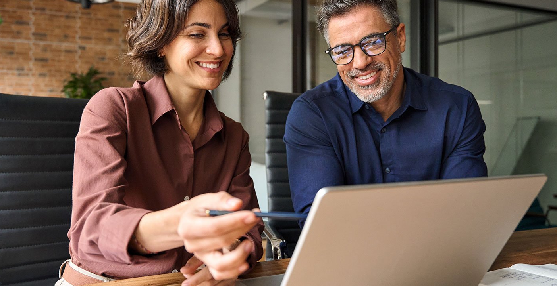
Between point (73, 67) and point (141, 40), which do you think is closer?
point (141, 40)

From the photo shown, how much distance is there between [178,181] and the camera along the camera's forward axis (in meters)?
1.22

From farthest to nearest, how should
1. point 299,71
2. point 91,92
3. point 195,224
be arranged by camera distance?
point 91,92 > point 299,71 > point 195,224

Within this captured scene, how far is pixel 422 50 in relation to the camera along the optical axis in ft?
9.12

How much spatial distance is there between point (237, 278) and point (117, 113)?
471 mm

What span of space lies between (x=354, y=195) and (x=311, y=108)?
1.00 meters

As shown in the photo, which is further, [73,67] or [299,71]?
[73,67]

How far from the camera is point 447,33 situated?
2.76 meters

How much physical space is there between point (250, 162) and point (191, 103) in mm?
244

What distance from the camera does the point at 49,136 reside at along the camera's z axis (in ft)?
4.86

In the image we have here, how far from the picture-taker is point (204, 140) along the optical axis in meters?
1.28

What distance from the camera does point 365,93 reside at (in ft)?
4.86

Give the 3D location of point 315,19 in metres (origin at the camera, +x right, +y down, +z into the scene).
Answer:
(0.29, -0.99, 3.87)

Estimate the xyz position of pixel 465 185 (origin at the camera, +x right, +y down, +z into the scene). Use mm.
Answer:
(230, 53, 607)

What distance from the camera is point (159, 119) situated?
1227 millimetres

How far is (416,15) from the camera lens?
108 inches

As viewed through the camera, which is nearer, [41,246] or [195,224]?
[195,224]

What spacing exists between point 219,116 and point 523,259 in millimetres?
853

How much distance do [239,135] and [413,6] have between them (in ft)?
5.92

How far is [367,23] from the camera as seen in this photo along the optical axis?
57.3 inches

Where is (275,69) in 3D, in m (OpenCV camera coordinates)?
(-0.03, -0.70, 4.63)

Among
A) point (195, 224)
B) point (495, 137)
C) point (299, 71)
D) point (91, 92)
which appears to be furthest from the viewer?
point (91, 92)

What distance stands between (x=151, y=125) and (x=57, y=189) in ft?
1.66
